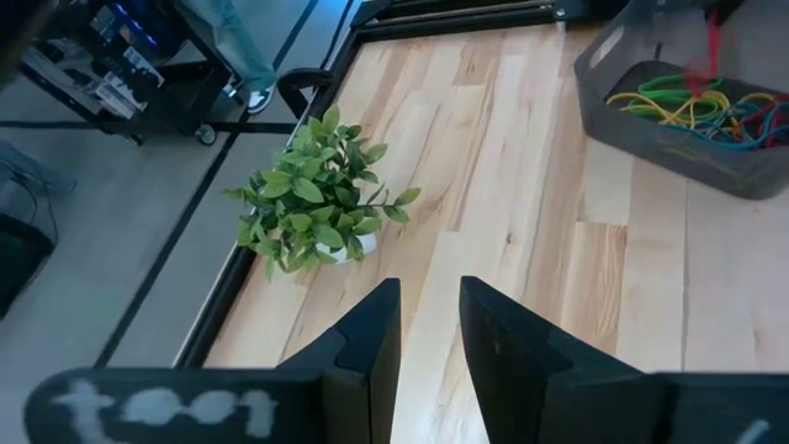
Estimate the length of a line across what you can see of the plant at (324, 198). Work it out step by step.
Real size ≈ 15.3 cm
Opposite edges: (261, 253), (387, 145)
Size in pixels = √((387 − 261)² + (253 − 145)²) = 166 px
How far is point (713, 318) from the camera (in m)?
0.306
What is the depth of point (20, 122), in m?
3.137
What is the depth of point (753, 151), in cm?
30.2
